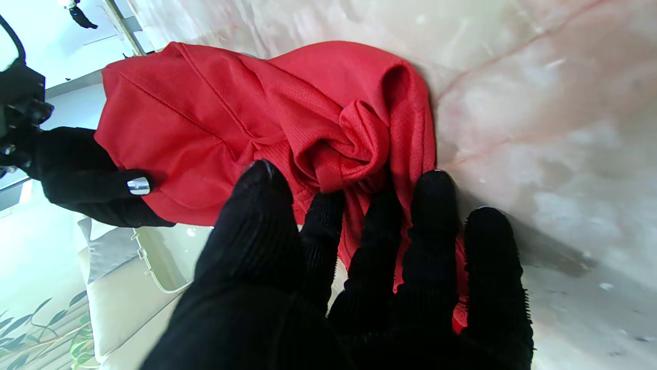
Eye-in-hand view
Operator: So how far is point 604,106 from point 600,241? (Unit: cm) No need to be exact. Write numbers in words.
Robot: Four centimetres.
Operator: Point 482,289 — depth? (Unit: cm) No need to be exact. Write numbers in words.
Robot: Ten centimetres.
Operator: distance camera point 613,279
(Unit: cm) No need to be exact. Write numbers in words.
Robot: Nine centimetres.
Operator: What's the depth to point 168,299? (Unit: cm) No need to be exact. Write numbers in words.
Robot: Fifty-seven centimetres.
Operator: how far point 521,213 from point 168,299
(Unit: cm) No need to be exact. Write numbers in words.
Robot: Sixty-five centimetres.
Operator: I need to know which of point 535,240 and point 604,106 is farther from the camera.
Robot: Point 535,240.
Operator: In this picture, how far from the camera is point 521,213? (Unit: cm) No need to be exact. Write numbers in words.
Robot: Ten centimetres.
